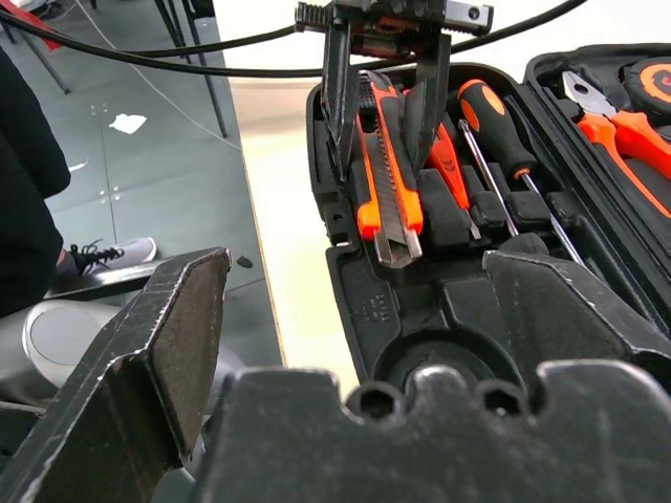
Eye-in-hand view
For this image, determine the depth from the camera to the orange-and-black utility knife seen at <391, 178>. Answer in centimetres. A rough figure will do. 20 centimetres
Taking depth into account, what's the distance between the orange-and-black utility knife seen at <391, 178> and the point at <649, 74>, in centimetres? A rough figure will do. 21 centimetres
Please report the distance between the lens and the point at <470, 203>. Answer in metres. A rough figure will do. 0.22 metres
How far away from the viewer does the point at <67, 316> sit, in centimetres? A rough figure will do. 35 centimetres
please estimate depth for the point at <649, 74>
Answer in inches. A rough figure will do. 11 inches
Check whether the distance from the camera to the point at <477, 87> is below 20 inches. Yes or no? yes
